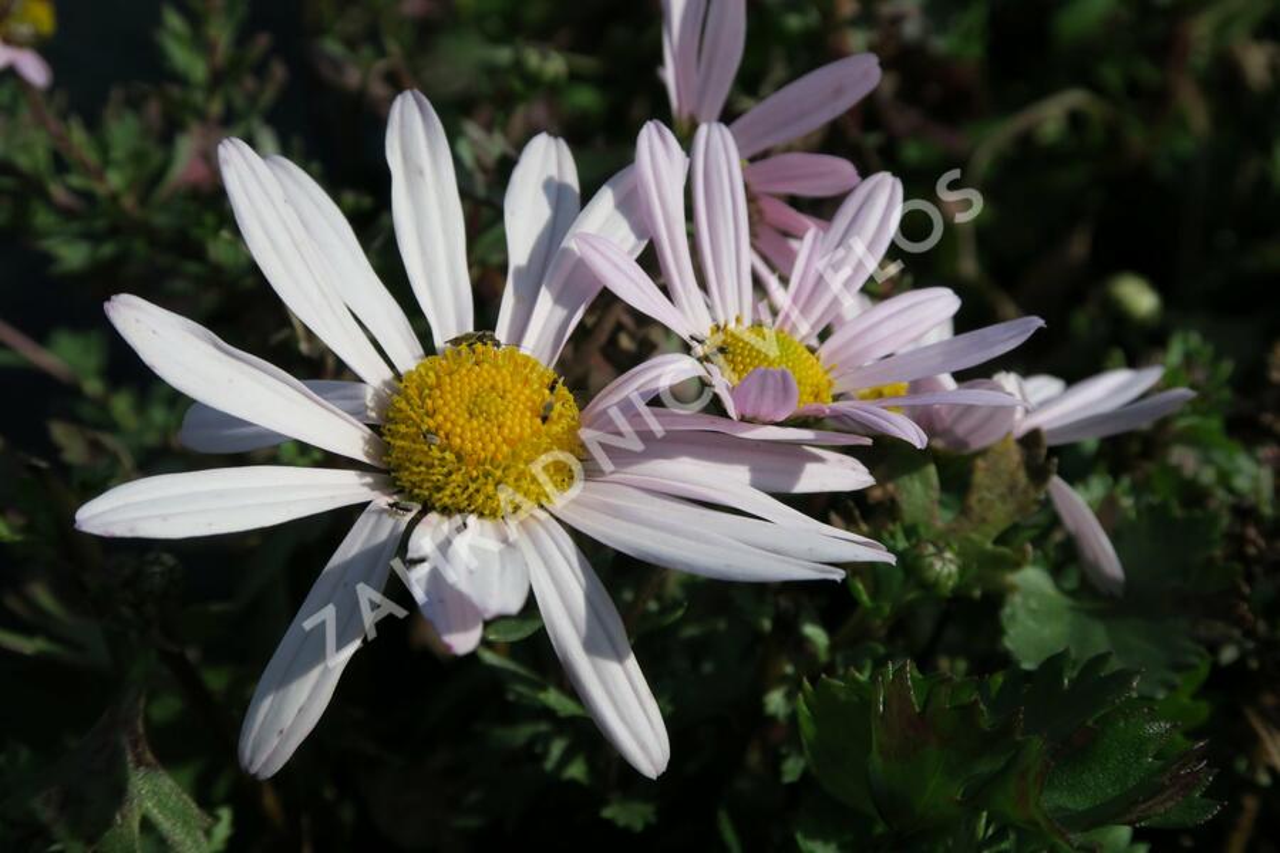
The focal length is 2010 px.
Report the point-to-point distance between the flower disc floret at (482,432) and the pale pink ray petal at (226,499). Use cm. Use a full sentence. distance from the flower disc floret at (482,432) to the pale pink ray petal at (226,499) is roughly 2.3 centimetres
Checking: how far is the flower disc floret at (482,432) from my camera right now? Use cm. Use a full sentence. By my estimate, the flower disc floret at (482,432) is 16.5 centimetres from the camera.
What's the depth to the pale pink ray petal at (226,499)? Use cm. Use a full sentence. The camera's distance to the pale pink ray petal at (226,499) comes out to 15.3 centimetres.
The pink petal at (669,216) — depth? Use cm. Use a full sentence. From the lens, the pink petal at (669,216) is about 17.2 centimetres away.
